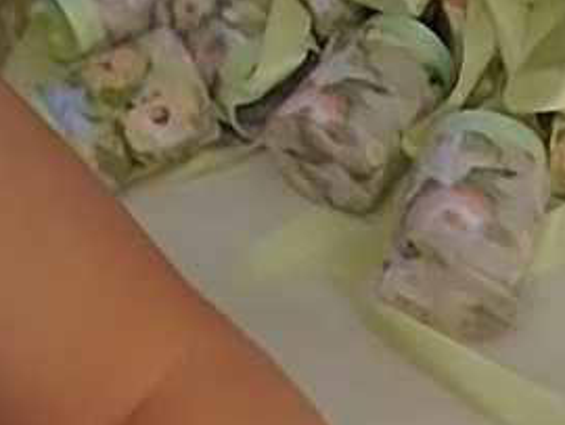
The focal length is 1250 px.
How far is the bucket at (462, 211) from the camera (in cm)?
64.9
